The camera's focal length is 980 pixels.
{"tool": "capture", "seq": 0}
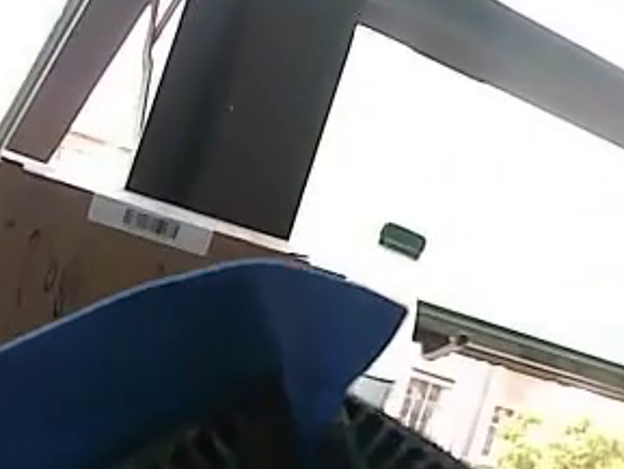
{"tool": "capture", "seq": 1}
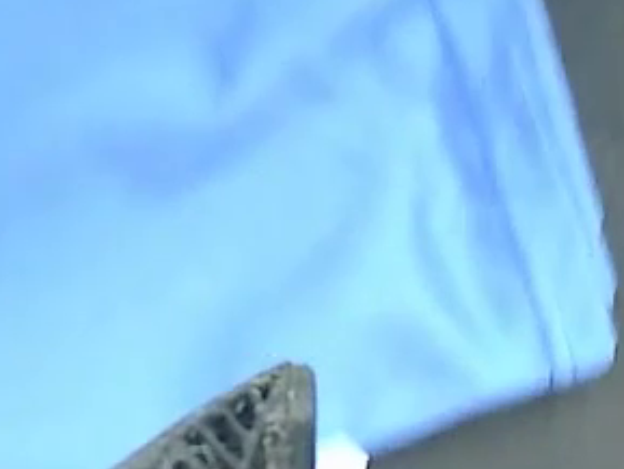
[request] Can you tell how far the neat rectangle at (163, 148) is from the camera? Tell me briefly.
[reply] 25.1 cm, roughly.
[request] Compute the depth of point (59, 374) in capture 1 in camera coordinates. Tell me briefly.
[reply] Around 25.1 cm.
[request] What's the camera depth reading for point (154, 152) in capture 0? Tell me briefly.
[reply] Maybe 68.2 cm.
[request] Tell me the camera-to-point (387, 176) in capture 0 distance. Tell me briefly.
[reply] Point (387, 176) in capture 0 sits about 112.8 cm away.
